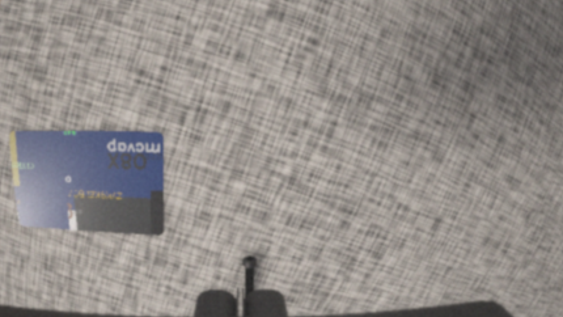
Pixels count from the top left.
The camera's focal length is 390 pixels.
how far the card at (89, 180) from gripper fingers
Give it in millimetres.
115 millimetres.
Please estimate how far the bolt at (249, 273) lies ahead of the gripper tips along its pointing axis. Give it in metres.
0.082 metres.
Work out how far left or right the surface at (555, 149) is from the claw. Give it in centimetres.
Right 19.6 centimetres.
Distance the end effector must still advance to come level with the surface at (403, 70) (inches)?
3.3 inches.
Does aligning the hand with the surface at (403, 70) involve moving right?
Yes.
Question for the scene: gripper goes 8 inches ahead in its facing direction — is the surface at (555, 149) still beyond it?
No.
